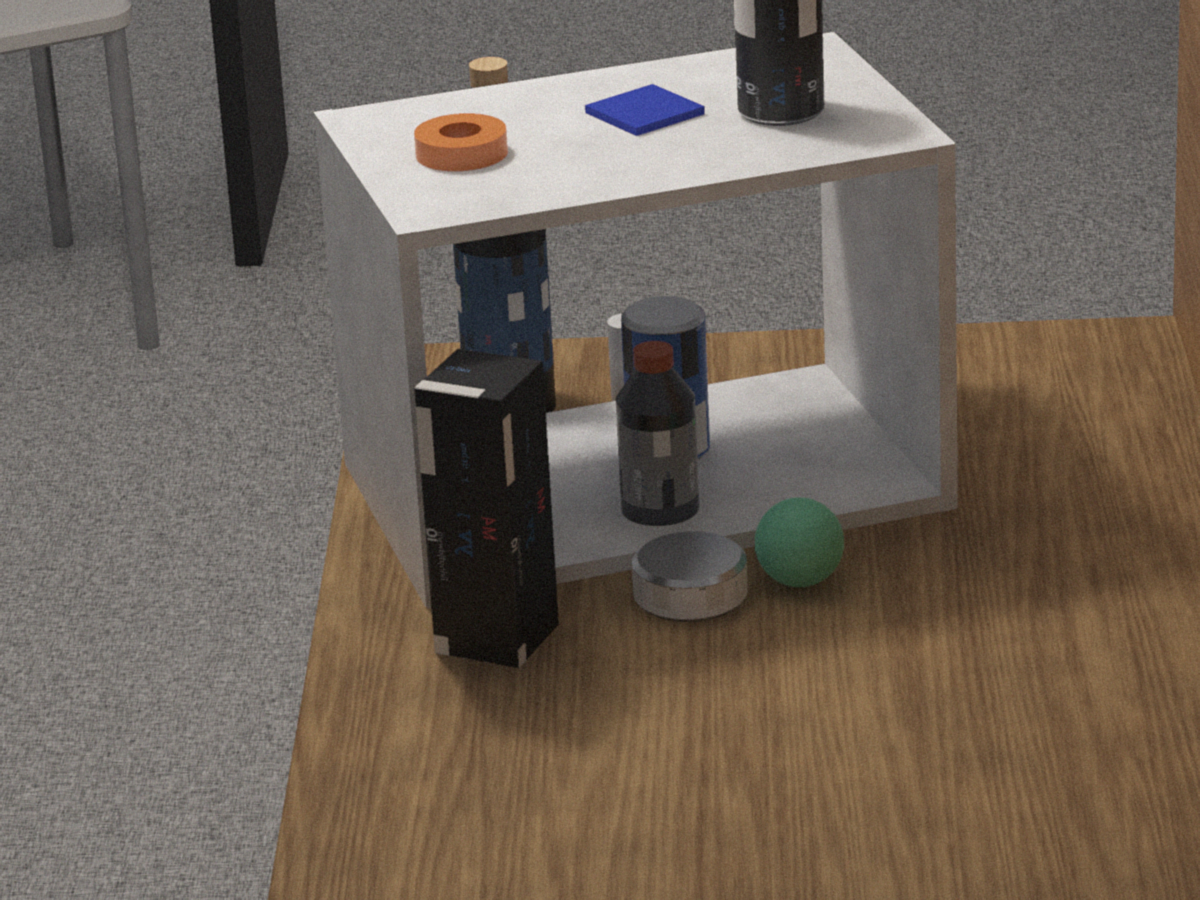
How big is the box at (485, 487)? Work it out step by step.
Physical span ≈ 22.8 cm
Edge pixels: (477, 351), (496, 663)
Span in the image = √((496 - 477)² + (663 - 351)²) = 313 px
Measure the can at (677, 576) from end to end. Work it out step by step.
Physical span ≈ 8.4 cm
Edge pixels: (632, 576), (746, 576)
Span in the image = 746 - 632 = 114 px
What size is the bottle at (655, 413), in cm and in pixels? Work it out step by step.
Physical span ≈ 14.3 cm
Edge pixels: (652, 341), (660, 525)
Span in the image = √((660 - 652)² + (525 - 341)²) = 184 px
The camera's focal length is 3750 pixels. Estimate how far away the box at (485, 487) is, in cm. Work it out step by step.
Distance from the camera = focal length × physical span / span in the image = 3750 × 22.8 / 313 = 273.2 cm
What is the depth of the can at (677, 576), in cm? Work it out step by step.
Distance from the camera = focal length × physical span / span in the image = 3750 × 8.4 / 114 = 276.3 cm
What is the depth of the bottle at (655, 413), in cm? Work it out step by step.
Distance from the camera = focal length × physical span / span in the image = 3750 × 14.3 / 184 = 291.4 cm
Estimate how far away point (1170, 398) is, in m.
3.056
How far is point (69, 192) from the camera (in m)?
5.302
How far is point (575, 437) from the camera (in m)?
3.013
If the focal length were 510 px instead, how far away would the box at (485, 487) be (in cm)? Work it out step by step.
Distance from the camera = focal length × physical span / span in the image = 510 × 22.8 / 313 = 37.2 cm
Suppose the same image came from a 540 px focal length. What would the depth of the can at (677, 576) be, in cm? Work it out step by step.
Distance from the camera = focal length × physical span / span in the image = 540 × 8.4 / 114 = 39.8 cm
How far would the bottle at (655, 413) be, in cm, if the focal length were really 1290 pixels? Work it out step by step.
Distance from the camera = focal length × physical span / span in the image = 1290 × 14.3 / 184 = 100.3 cm
